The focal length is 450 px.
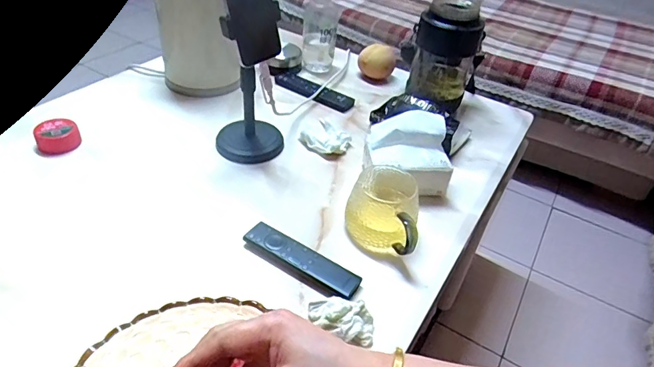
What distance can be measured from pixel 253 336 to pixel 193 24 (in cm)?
64.4

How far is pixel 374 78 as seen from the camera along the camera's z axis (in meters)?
0.949

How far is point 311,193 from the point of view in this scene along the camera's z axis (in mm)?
673

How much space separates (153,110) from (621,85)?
1.226 meters

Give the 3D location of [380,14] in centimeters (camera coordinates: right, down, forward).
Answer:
(17.1, -54.1, 144.9)

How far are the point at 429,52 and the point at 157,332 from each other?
2.139 ft

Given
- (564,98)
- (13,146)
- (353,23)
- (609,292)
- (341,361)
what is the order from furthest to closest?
1. (353,23)
2. (564,98)
3. (609,292)
4. (13,146)
5. (341,361)

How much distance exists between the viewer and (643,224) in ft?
4.696

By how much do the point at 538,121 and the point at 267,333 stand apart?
4.057ft

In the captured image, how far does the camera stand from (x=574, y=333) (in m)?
1.094

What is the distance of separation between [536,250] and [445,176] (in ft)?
2.416

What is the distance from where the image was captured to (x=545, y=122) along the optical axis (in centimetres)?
133.2

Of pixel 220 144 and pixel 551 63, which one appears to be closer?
pixel 220 144

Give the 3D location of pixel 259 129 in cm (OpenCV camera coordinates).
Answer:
(-11.1, -8.9, 74.9)

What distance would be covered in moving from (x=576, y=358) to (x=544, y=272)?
0.224 m

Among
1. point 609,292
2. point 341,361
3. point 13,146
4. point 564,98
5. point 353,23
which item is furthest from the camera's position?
point 353,23

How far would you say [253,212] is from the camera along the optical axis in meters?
0.629

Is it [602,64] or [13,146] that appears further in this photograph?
[602,64]

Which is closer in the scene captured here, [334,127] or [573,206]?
[334,127]

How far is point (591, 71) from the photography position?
1.331 m

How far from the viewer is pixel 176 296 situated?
555 mm

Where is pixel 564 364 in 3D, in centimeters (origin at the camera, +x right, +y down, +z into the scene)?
(56.0, 42.7, 106.2)

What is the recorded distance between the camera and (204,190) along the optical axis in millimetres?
661
